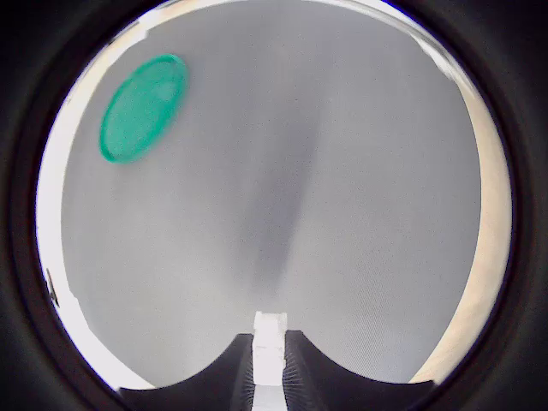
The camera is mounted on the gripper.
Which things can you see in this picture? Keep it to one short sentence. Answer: A green oval object on a grey surface, with a black and white gripper at the bottom edge.
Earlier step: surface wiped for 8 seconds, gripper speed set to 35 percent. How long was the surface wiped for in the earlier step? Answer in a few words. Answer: 8 seconds
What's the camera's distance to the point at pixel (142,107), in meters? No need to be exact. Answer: I'd estimate 0.11 m.
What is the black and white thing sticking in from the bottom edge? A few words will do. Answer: The gripper
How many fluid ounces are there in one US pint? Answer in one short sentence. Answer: There are 16 US fluid ounces in one US pint.
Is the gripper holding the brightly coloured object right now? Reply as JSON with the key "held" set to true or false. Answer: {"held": false}
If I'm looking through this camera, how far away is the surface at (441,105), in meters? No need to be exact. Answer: About 0.10 m.
